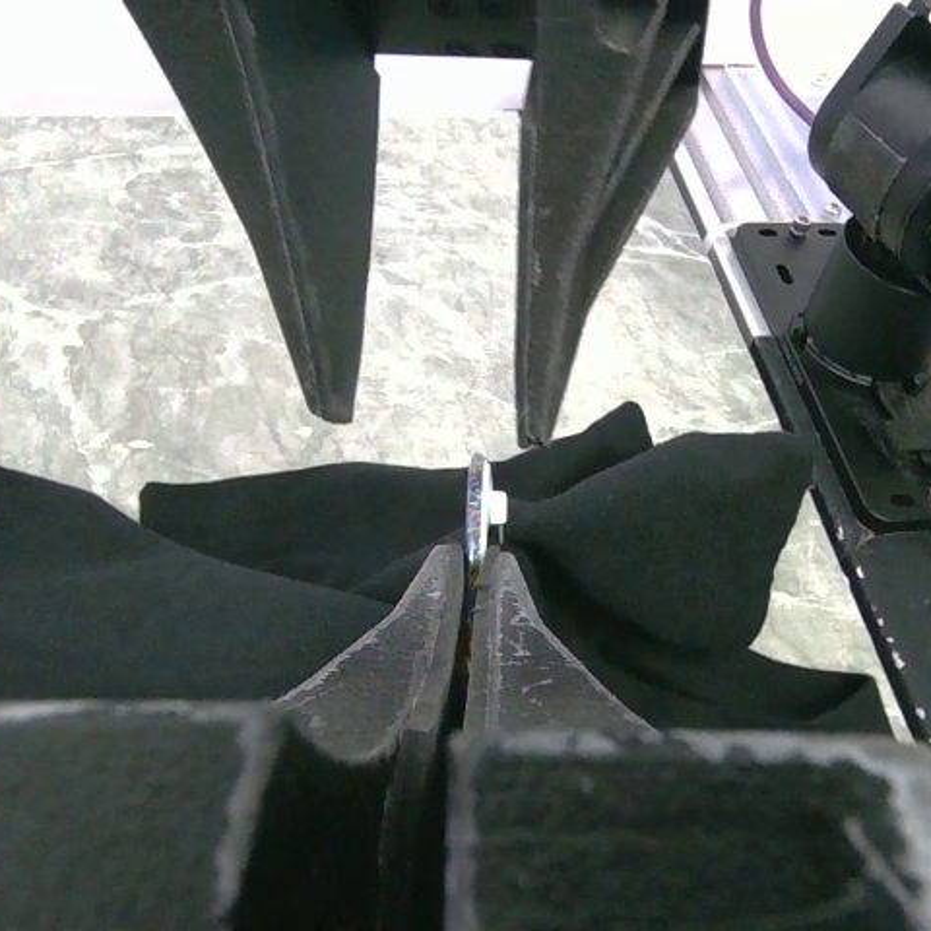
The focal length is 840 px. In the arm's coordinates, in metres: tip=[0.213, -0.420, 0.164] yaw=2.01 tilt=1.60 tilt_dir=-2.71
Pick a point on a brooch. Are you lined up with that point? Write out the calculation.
Brooch: pixel (480, 509)
Spot straight below the gripper: (472, 831)
Offset right in the image: about -0.001 m
Offset up in the image: about 0.009 m
Image right, in the arm's axes = (cos(yaw), sin(yaw)) = (cos(2.01), sin(2.01)) = (-0.425, 0.905)
Image up, in the arm's axes = (-sin(yaw), cos(yaw)) = (-0.905, -0.425)
Move = offset right * image right + offset up * image up = -0.001 * (-0.425, 0.905) + 0.009 * (-0.905, -0.425) = (-0.008, -0.005) m
Goal = tip + move = (0.213, -0.420) + (-0.008, -0.005) = (0.205, -0.425) m
Length of the move = sqrt((-0.008)^2 + (-0.005)^2) = 0.009 m
Lined up (within 0.02 m)? 0.009 < 0.02, so yes
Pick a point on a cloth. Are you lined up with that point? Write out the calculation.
Cloth: pixel (666, 513)
Spot straight below the gripper: (472, 831)
Offset right in the image: about 0.061 m
Offset up in the image: about 0.091 m
Image right, in the arm's axes = (cos(yaw), sin(yaw)) = (cos(2.01), sin(2.01)) = (-0.425, 0.905)
Image up, in the arm's axes = (-sin(yaw), cos(yaw)) = (-0.905, -0.425)
Move = offset right * image right + offset up * image up = 0.061 * (-0.425, 0.905) + 0.091 * (-0.905, -0.425) = (-0.108, 0.017) m
Goal = tip + move = (0.213, -0.420) + (-0.108, 0.017) = (0.105, -0.403) m
Length of the move = sqrt((-0.108)^2 + 0.017^2) = 0.109 m
Lined up (within 0.02 m)? 0.109 >= 0.02, so no
